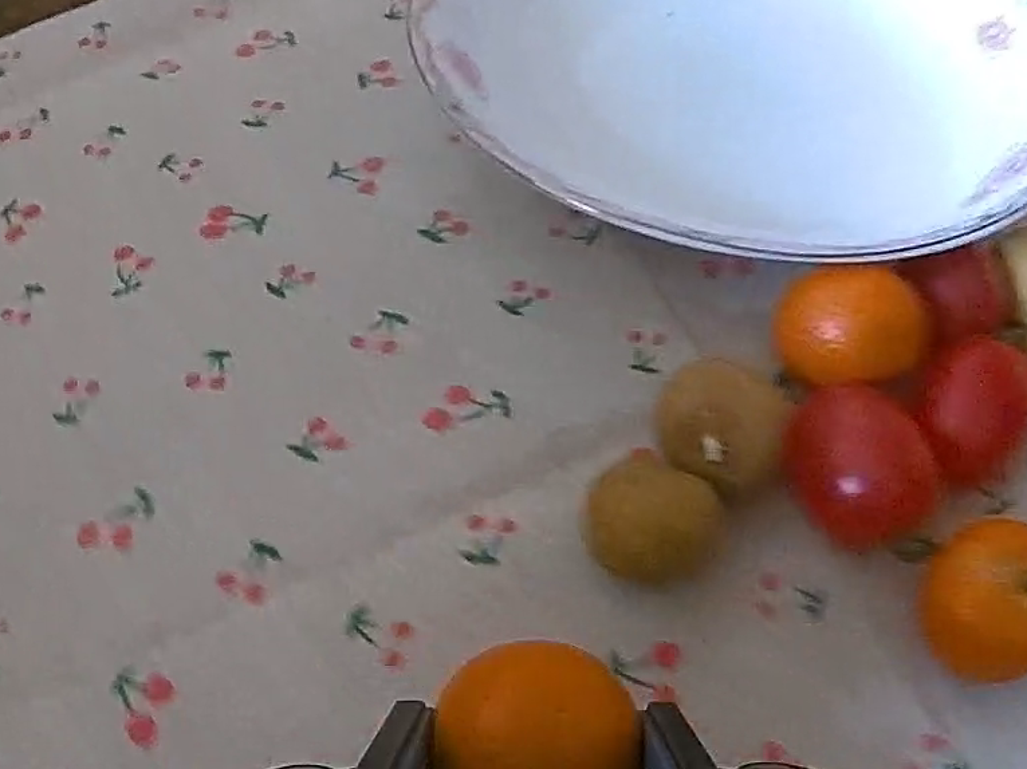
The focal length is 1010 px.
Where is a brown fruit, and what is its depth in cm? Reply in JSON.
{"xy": [720, 418], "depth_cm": 19.6}
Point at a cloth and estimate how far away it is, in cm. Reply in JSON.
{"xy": [169, 399], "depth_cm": 22.0}
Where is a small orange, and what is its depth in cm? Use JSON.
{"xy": [534, 726], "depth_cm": 13.5}
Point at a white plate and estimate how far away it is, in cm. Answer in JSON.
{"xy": [713, 48], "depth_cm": 27.1}
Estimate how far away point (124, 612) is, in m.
0.20
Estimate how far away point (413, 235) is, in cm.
24.5
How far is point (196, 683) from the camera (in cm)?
18.9
